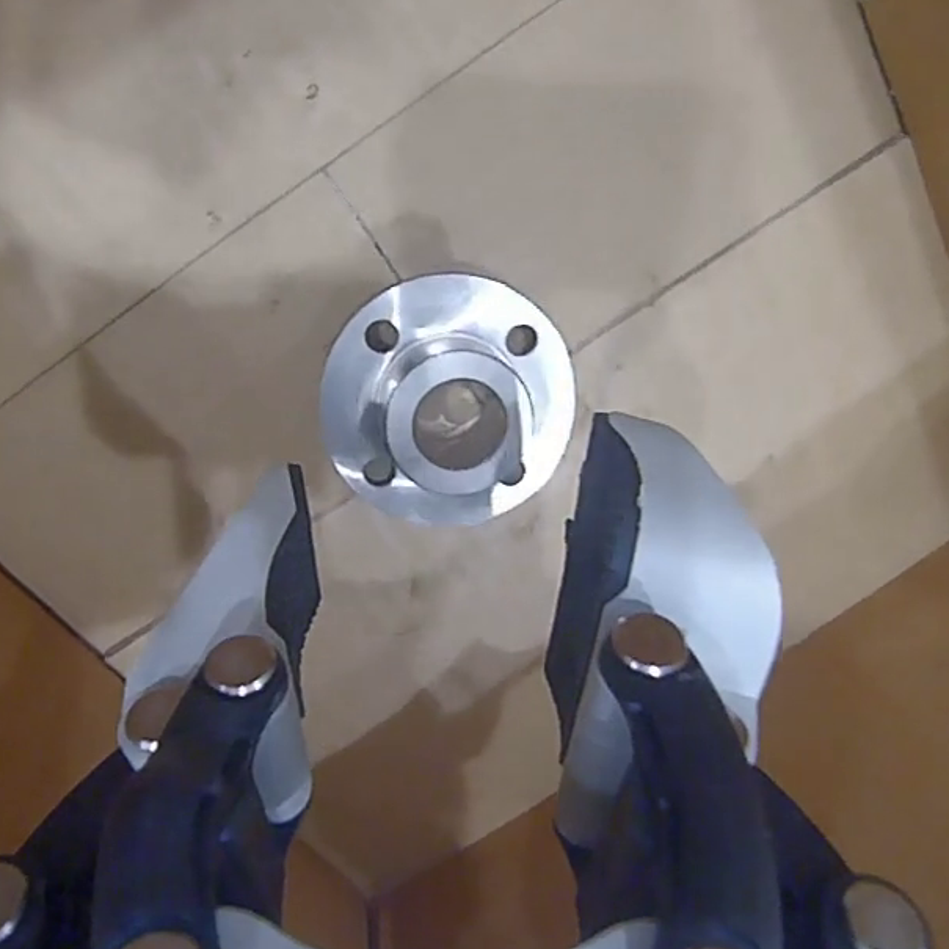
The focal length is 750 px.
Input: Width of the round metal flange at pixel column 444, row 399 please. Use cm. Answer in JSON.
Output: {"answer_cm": 5.9}
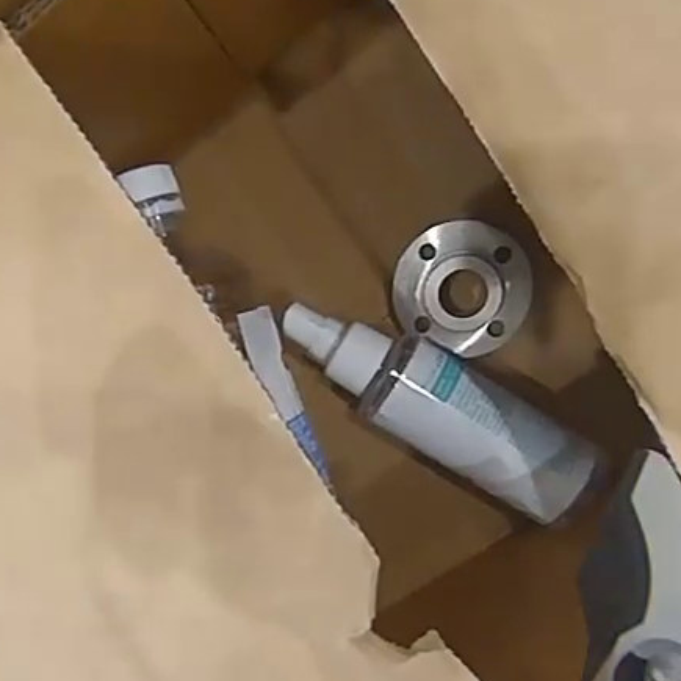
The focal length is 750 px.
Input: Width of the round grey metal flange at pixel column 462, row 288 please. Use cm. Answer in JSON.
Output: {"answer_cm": 5.6}
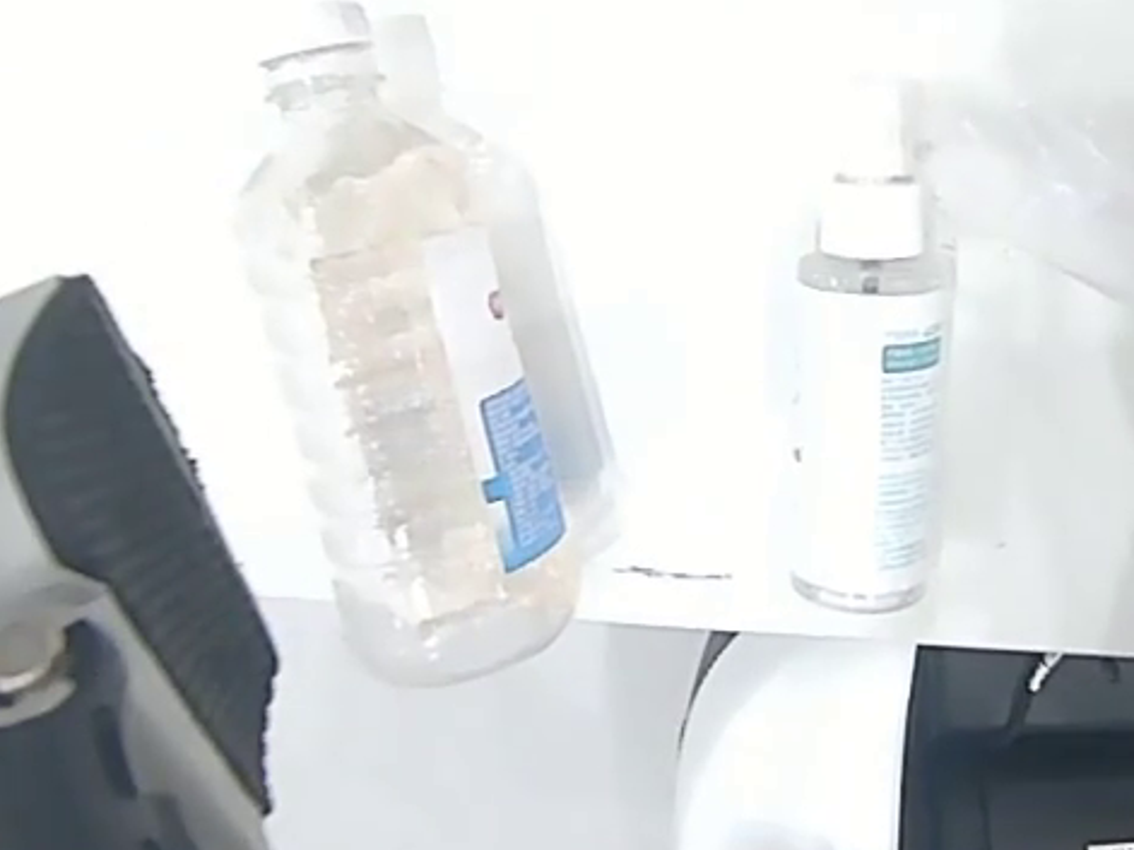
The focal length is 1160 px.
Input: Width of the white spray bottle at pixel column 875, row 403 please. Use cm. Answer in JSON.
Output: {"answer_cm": 4.1}
